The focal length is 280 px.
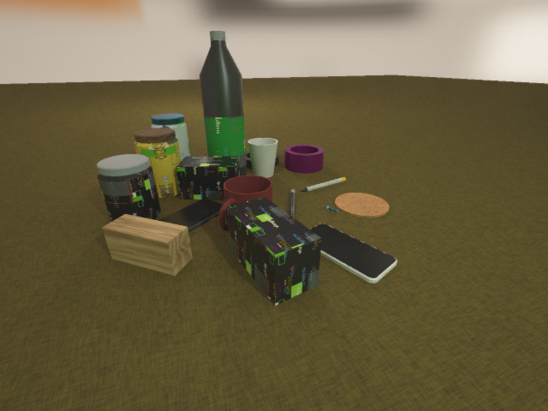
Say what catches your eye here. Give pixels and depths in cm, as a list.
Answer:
- jar [161, 157]: 55.7 cm
- bottle [223, 102]: 57.7 cm
- coaster [361, 205]: 56.4 cm

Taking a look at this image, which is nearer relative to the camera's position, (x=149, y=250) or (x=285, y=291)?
(x=285, y=291)

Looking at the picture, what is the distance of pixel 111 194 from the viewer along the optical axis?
18.25 inches

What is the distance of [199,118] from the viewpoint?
143.8 centimetres

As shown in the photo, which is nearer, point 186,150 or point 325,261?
point 325,261

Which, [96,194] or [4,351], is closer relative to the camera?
[4,351]

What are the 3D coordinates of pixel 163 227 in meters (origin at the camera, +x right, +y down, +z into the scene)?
(-0.152, 0.030, 0.392)

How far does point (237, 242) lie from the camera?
0.40 metres

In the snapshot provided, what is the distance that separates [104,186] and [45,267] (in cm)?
14.1

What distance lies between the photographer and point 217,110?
0.58 m

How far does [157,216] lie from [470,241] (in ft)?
1.75

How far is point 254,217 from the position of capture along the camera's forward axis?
378 mm

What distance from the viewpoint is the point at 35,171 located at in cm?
75.0

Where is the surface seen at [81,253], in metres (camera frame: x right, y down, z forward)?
(-0.291, 0.073, 0.430)

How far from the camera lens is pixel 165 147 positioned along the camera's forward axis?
1.819 feet

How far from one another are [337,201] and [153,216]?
353 millimetres

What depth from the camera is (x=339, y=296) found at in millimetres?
351

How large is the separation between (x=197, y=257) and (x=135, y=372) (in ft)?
0.58
